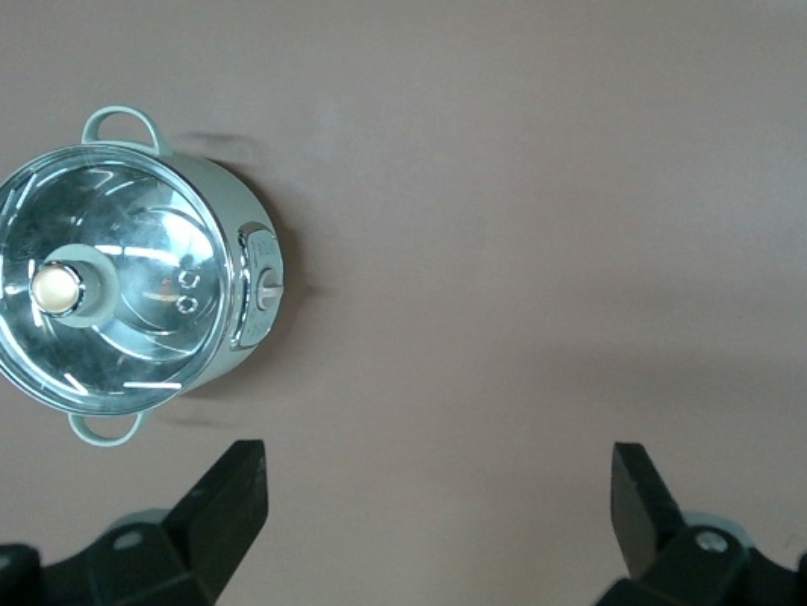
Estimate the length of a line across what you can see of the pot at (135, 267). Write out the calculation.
True size ≈ 24.4 cm
Edges: (36, 160), (202, 384)
Apparent size = √((202 − 36)² + (384 − 160)²) = 279 px
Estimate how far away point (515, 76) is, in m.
0.626
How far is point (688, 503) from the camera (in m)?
0.645
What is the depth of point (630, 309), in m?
0.636
